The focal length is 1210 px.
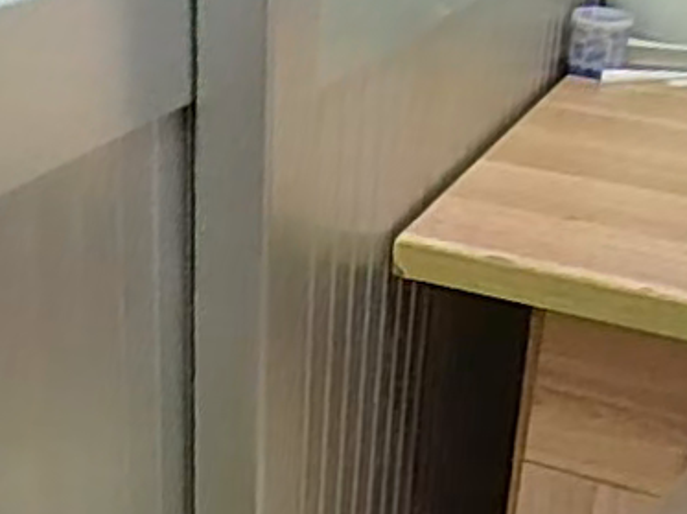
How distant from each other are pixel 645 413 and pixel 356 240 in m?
0.214

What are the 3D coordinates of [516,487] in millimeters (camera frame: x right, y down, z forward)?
(113, 151, 790)

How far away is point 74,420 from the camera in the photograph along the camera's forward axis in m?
0.490

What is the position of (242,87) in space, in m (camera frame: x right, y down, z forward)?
(-0.043, -0.071, 0.512)

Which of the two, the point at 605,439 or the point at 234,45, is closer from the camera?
the point at 234,45

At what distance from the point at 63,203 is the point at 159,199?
2.59 inches

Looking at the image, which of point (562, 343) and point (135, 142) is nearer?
point (135, 142)

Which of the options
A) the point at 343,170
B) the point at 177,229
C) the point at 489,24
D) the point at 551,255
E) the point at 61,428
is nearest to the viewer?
the point at 61,428

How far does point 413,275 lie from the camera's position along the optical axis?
2.343 ft

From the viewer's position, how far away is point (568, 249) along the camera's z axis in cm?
71.5

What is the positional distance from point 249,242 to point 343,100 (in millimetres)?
96

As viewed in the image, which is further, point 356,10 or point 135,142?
point 356,10

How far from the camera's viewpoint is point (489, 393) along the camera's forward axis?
972 millimetres

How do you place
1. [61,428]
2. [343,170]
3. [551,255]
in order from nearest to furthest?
[61,428], [343,170], [551,255]

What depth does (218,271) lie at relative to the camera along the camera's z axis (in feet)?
1.804

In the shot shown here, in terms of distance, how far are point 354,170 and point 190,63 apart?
0.490ft

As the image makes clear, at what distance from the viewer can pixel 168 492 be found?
22.86 inches

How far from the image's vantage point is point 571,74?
1060mm

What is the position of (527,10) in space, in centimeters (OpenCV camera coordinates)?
(14.0, -18.7, 92.9)

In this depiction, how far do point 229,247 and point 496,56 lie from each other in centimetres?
40.7

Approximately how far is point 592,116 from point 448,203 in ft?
0.790

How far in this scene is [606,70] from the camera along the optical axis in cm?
104.7

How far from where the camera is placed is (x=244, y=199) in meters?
0.533
